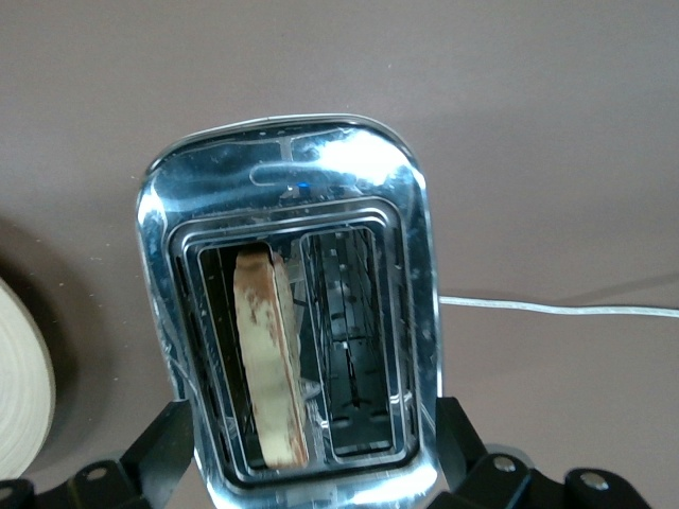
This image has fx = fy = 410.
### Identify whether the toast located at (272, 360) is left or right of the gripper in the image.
left

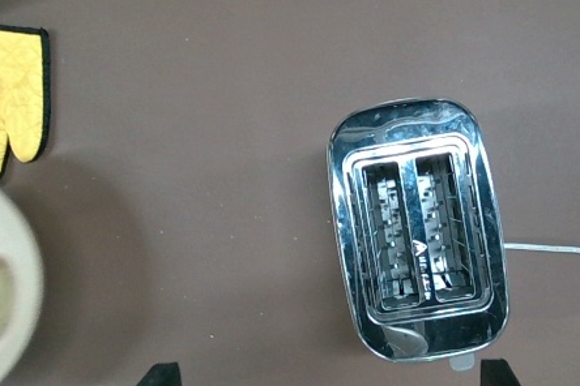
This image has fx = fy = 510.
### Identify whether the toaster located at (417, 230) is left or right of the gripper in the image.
right

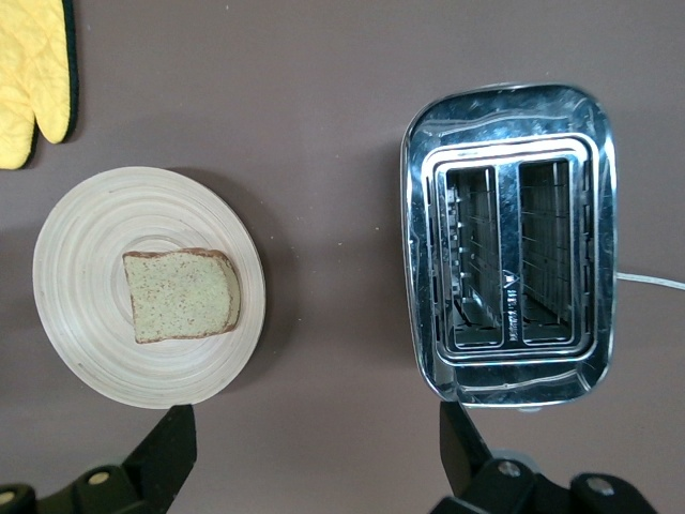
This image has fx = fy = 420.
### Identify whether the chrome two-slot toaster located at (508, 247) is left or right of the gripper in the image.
right

